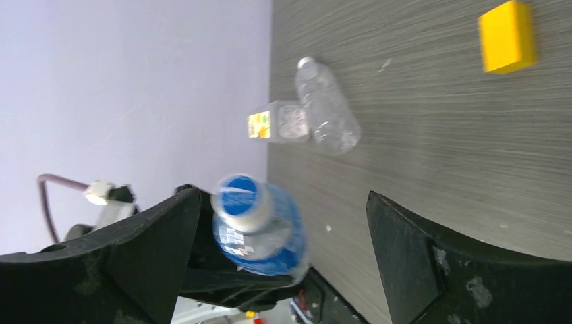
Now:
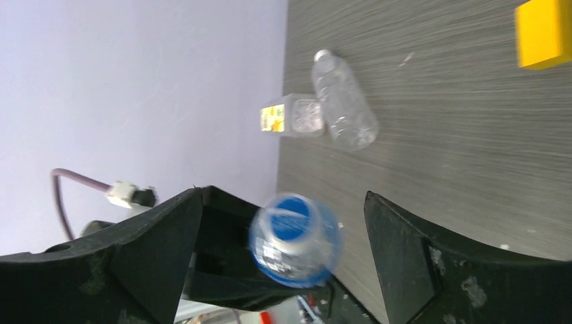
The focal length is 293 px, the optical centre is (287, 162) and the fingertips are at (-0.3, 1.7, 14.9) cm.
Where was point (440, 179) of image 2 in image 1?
[419, 180]
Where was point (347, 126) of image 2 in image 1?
[330, 131]
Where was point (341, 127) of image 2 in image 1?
[324, 132]
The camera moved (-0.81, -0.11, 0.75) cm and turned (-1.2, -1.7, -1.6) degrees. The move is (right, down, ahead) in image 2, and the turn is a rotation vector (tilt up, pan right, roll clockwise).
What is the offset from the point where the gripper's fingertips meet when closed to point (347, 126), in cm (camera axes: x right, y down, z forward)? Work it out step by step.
Match in image 1: (330, 131)
Lens distortion: small
Without the rotation = (330, 131) rotated by (1.2, 1.7, 1.6) degrees = (340, 126)
Parallax in x = 340 − 347 = -7 px, too small to triangulate
Depth by eye ≈ 38.6 cm
Right of the camera = (x − centre x) × depth / focal length = (347 − 287) × 38.6 / 293 = 7.9 cm
Down from the camera = (y − centre y) × depth / focal length = (126 − 162) × 38.6 / 293 = -4.7 cm
From the fingertips = (right, down, depth) − fingertips = (7.9, -4.7, 38.6) − (-0.3, 1.7, 14.9) = (8.2, -6.4, 23.7) cm
Would closing now pinch that exact spot? no
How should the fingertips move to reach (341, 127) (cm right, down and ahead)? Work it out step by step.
Match in image 1: (324, 132)
Lens distortion: small
Without the rotation = (324, 132) rotated by (1.2, 1.7, 1.6) degrees = (334, 127)
Parallax in x = 334 − 341 = -7 px, too small to triangulate
Depth by eye ≈ 39.1 cm
Right of the camera = (x − centre x) × depth / focal length = (341 − 287) × 39.1 / 293 = 7.2 cm
Down from the camera = (y − centre y) × depth / focal length = (127 − 162) × 39.1 / 293 = -4.7 cm
From the fingertips = (right, down, depth) − fingertips = (7.2, -4.7, 39.1) − (-0.3, 1.7, 14.9) = (7.5, -6.4, 24.2) cm
Would closing now pinch that exact spot? no
